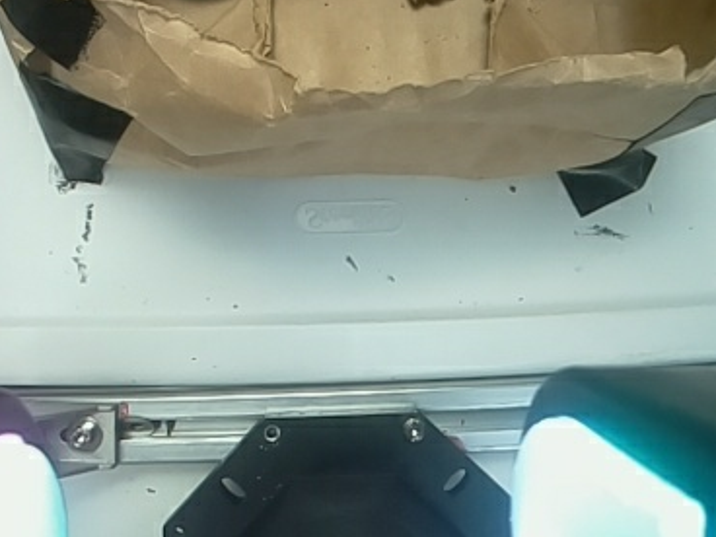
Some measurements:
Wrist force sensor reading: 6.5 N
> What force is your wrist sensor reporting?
6.5 N
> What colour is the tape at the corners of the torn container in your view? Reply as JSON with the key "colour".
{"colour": "black"}
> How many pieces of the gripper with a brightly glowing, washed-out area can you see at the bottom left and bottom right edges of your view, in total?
Two
> What depth does the camera see the spot at 351,271 at? Measure in inches. Roughly is fine. Write numbers in words.
Eleven inches.
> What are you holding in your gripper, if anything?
Nothing
